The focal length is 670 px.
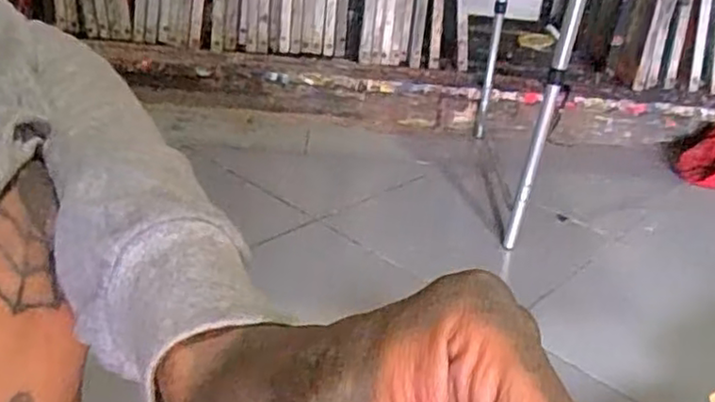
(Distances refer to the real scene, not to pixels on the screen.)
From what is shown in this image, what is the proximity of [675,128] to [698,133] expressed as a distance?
2.16 inches

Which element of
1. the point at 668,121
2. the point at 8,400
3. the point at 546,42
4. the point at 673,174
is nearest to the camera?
the point at 8,400

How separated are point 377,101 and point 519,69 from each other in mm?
371

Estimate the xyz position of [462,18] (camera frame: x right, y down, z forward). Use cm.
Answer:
(23.8, -41.2, 150.3)

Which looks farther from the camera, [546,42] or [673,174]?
[546,42]

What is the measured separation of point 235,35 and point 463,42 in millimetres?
521

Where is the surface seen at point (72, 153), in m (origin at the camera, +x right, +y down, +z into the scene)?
(-0.116, -0.019, 0.284)

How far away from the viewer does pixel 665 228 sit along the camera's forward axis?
4.188ft

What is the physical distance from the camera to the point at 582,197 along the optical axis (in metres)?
1.383

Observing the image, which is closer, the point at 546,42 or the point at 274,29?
the point at 274,29

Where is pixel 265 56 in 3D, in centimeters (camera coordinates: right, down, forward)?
(-20.7, -33.1, 155.3)

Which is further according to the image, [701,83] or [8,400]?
[701,83]

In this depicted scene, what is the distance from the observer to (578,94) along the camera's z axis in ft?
5.234

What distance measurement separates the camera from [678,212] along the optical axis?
4.286 feet

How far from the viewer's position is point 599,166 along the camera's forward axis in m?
1.466

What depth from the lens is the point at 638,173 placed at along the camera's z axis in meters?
1.417

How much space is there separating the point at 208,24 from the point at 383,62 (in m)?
0.416

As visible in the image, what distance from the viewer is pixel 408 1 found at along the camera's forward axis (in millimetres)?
1566

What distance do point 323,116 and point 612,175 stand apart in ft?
2.177

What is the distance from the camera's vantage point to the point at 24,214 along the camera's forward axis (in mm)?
273

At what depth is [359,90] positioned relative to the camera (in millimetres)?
1541

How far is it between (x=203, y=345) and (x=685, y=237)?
4.138 feet

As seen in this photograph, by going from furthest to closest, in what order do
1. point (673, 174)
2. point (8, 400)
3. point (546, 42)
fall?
point (546, 42)
point (673, 174)
point (8, 400)
